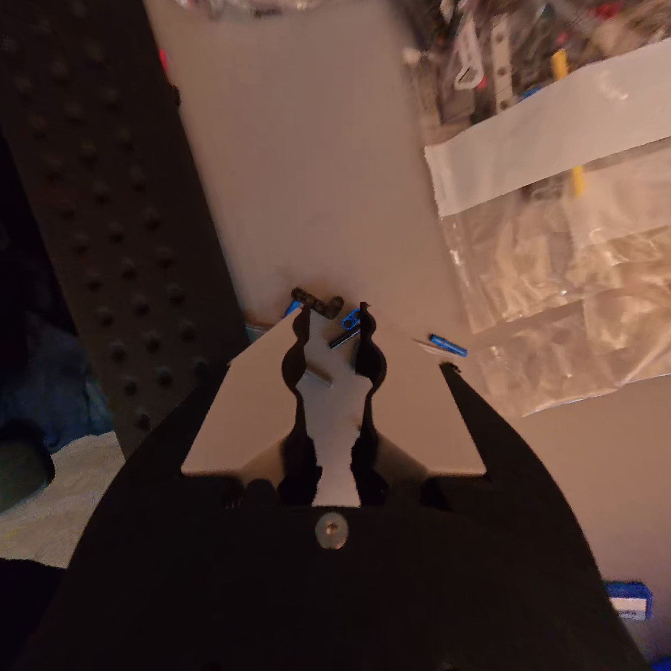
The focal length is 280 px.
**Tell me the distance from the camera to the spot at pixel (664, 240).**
Estimated at 156mm.

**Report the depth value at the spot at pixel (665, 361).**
The camera is 144mm from the spot at pixel (665, 361).

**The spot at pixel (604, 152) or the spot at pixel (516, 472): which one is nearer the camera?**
The nearer one is the spot at pixel (516, 472).

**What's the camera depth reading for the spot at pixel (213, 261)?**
I'd estimate 165mm.

